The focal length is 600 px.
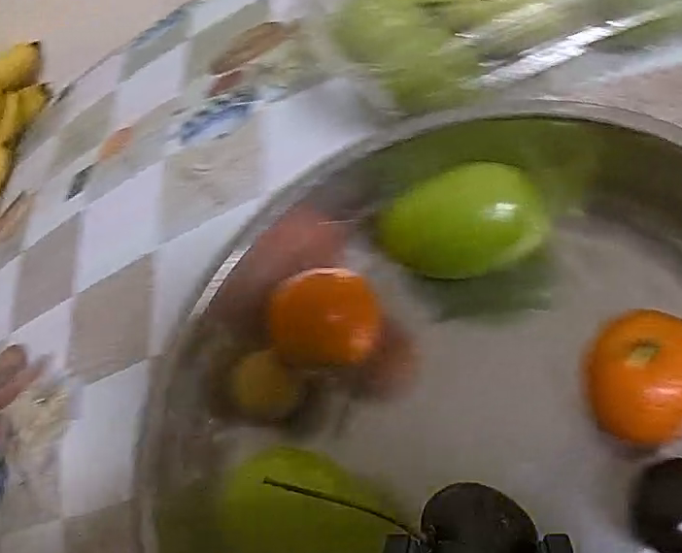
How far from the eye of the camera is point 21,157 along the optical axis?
1.532ft

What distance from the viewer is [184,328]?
8.43 inches

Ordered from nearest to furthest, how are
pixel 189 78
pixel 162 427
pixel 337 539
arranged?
1. pixel 337 539
2. pixel 162 427
3. pixel 189 78

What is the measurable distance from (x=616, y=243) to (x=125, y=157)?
29.4 cm

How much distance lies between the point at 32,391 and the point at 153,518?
0.163 meters

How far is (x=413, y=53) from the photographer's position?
0.227 metres

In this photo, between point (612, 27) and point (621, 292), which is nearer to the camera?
point (621, 292)

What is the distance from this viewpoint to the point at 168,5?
0.448m

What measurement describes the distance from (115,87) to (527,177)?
14.06 inches

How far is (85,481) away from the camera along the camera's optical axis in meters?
0.252

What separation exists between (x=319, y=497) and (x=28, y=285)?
283 millimetres

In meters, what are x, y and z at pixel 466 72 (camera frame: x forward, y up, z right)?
(0.220, 0.081, 0.045)

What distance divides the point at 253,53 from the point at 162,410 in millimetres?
231

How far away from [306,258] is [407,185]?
4.6cm

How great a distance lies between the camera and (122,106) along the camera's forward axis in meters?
0.400

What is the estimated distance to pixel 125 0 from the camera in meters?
0.438

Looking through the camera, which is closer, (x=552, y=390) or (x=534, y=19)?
(x=552, y=390)

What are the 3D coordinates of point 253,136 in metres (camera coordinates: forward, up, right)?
(0.303, 0.073, -0.047)

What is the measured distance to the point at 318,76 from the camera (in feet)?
1.000

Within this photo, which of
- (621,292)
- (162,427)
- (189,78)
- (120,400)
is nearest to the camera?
(621,292)

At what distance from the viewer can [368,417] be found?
198 mm

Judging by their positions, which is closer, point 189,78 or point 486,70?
point 486,70

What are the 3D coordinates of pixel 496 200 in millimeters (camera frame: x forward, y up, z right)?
(181, 25, 47)
